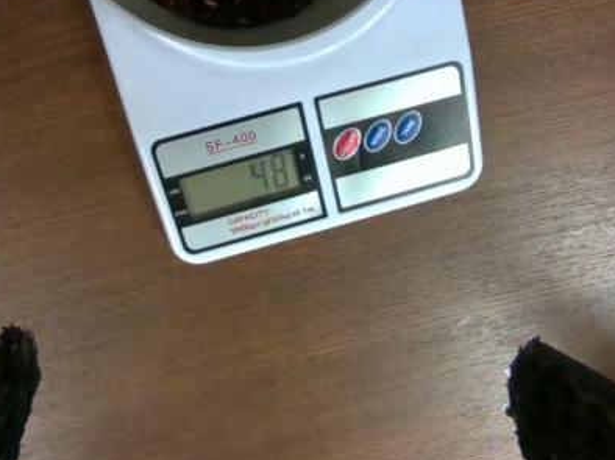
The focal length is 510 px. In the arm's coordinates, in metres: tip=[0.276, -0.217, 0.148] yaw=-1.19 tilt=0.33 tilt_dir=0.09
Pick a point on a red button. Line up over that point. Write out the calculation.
Red button: pixel (350, 139)
Where the gripper would land: (251, 216)
Offset right in the image: about 0.045 m
Offset up in the image: about 0.036 m
Image right, in the arm's axes = (cos(yaw), sin(yaw)) = (cos(-1.19), sin(-1.19)) = (0.372, -0.928)
Image up, in the arm's axes = (-sin(yaw), cos(yaw)) = (0.928, 0.372)
Move = offset right * image right + offset up * image up = 0.045 * (0.372, -0.928) + 0.036 * (0.928, 0.372) = (0.050, -0.028) m
Target = tip + move = (0.276, -0.217) + (0.050, -0.028) = (0.326, -0.245) m
Length of the move = sqrt(0.050^2 + (-0.028)^2) = 0.057 m
Already lined up (within 0.02 m)? 0.057 >= 0.02, so no
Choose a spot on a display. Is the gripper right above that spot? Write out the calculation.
Display: pixel (263, 178)
Where the gripper would land: (251, 216)
Offset right in the image: about 0.005 m
Offset up in the image: about 0.018 m
Image right, in the arm's axes = (cos(yaw), sin(yaw)) = (cos(-1.19), sin(-1.19)) = (0.372, -0.928)
Image up, in the arm's axes = (-sin(yaw), cos(yaw)) = (0.928, 0.372)
Move = offset right * image right + offset up * image up = 0.005 * (0.372, -0.928) + 0.018 * (0.928, 0.372) = (0.019, 0.002) m
Target = tip + move = (0.276, -0.217) + (0.019, 0.002) = (0.295, -0.215) m
Length of the move = sqrt(0.019^2 + 0.002^2) = 0.019 m
Lined up (within 0.02 m)? 0.019 < 0.02, so yes
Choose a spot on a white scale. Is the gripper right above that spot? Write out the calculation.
White scale: pixel (316, 141)
Where the gripper would land: (251, 216)
Offset right in the image: about 0.029 m
Offset up in the image: about 0.035 m
Image right, in the arm's axes = (cos(yaw), sin(yaw)) = (cos(-1.19), sin(-1.19)) = (0.372, -0.928)
Image up, in the arm's axes = (-sin(yaw), cos(yaw)) = (0.928, 0.372)
Move = offset right * image right + offset up * image up = 0.029 * (0.372, -0.928) + 0.035 * (0.928, 0.372) = (0.043, -0.014) m
Target = tip + move = (0.276, -0.217) + (0.043, -0.014) = (0.319, -0.231) m
Length of the move = sqrt(0.043^2 + (-0.014)^2) = 0.045 m
Lined up (within 0.02 m)? 0.045 >= 0.02, so no
